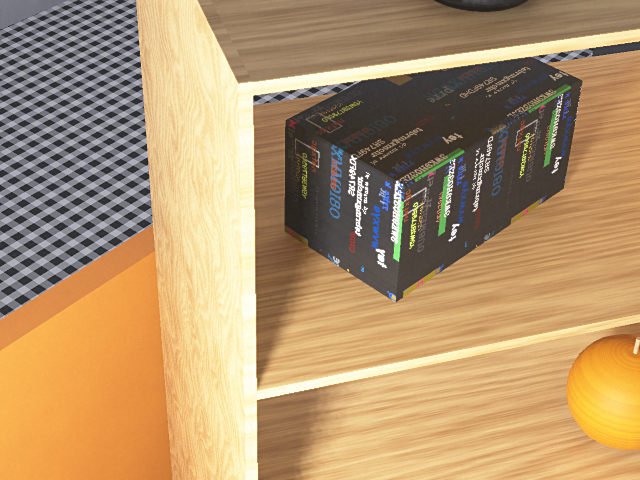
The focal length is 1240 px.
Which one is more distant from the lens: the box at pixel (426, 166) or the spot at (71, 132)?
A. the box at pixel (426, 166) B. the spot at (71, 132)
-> B
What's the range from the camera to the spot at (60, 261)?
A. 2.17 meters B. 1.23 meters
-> A
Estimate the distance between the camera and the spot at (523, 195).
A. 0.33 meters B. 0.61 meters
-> B
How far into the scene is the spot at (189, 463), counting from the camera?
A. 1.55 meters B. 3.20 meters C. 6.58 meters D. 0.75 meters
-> D
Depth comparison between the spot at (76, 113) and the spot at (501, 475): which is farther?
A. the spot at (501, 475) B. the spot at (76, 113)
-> B
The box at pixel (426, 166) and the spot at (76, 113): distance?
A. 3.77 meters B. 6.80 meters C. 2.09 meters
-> C
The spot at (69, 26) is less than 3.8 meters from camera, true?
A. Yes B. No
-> A
